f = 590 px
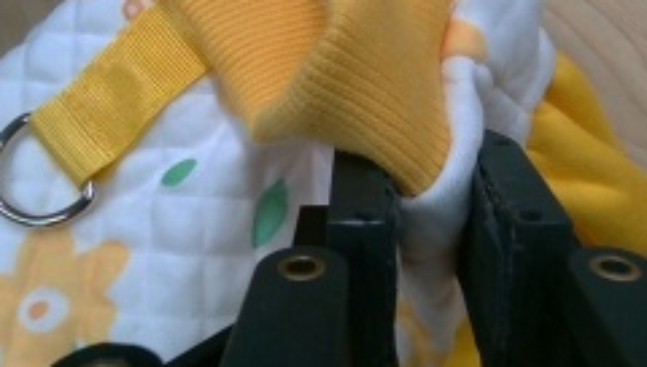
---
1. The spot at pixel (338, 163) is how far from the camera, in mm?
89 millimetres.
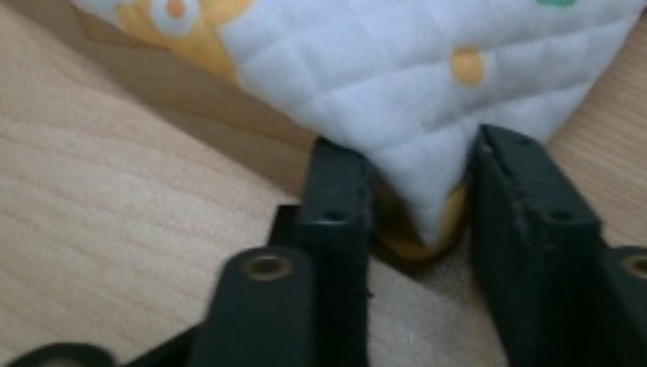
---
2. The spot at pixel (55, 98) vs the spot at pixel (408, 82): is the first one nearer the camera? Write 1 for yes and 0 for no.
0
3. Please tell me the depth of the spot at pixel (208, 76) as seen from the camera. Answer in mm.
129 millimetres.
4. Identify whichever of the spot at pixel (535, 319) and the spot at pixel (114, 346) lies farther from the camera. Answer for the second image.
The spot at pixel (114, 346).
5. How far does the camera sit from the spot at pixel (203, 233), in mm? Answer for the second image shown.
114 millimetres.
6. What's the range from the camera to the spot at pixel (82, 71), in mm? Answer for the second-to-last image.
122 millimetres.
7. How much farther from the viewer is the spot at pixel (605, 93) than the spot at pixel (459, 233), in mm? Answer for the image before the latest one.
90 millimetres.
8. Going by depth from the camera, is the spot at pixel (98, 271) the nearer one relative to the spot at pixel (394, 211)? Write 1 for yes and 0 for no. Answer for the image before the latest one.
0
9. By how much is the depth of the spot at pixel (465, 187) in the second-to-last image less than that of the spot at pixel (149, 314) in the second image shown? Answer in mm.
21 millimetres.
